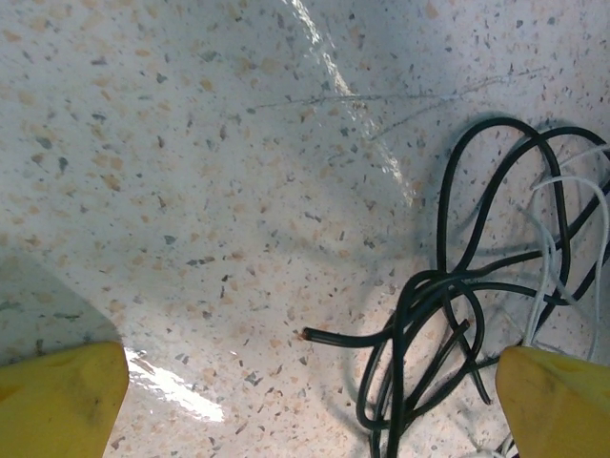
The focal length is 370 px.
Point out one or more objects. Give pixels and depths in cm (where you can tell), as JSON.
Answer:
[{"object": "thin white cable", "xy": [545, 271]}, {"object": "speckled table", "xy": [191, 143], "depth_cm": 9.0}]

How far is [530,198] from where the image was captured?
0.523 ft

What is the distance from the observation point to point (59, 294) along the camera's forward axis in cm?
8.4

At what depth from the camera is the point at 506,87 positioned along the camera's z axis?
0.447 feet

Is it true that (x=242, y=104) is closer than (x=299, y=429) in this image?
Yes

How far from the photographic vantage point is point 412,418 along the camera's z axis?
0.15 metres

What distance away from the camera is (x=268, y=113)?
0.10 meters

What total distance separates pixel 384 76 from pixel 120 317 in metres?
0.10

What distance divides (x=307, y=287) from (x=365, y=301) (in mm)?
25

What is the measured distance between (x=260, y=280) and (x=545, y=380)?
7.2cm

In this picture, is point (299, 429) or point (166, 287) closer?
point (166, 287)

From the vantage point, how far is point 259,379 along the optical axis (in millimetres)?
115

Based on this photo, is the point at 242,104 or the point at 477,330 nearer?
the point at 242,104

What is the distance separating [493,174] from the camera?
14.4cm

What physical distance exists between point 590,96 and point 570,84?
1.8 cm

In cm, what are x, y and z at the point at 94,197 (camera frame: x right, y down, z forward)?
(-4.7, -0.7, 8.3)

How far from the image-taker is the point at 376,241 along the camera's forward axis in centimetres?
12.5

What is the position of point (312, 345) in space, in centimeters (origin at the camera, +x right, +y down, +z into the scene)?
(0.2, 3.9, 12.2)
